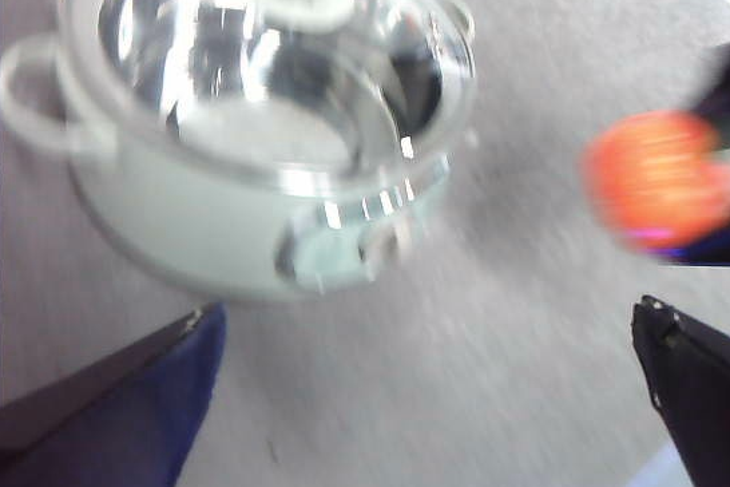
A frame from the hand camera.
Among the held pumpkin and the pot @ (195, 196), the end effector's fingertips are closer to the held pumpkin.
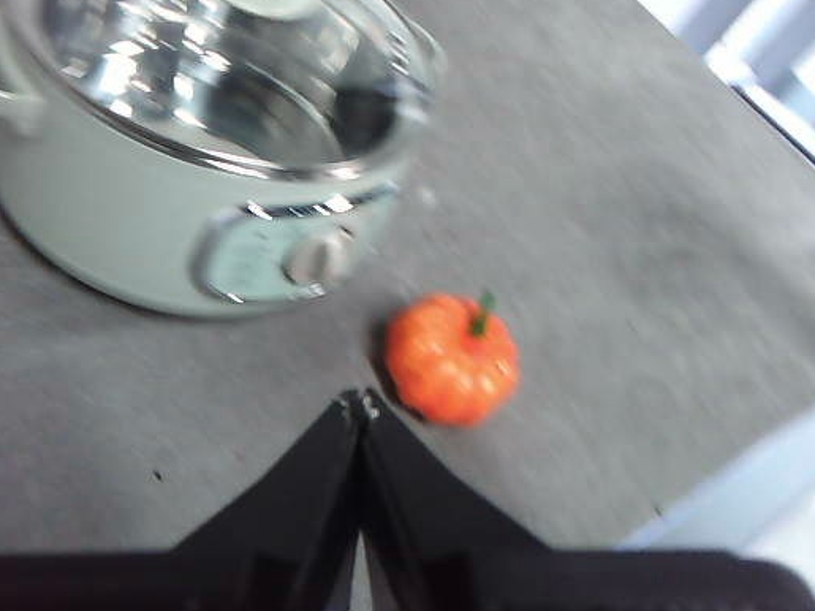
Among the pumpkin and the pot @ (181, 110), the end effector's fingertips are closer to the pumpkin.
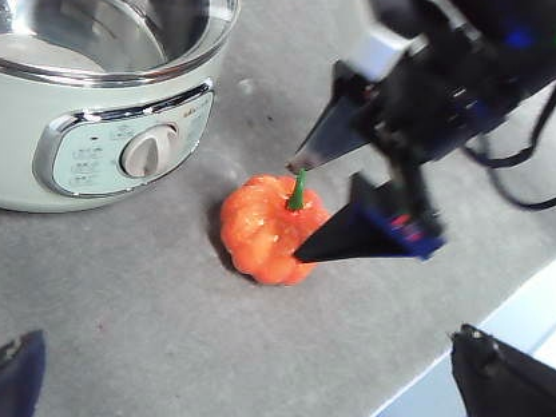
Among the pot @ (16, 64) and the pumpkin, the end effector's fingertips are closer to the pot.
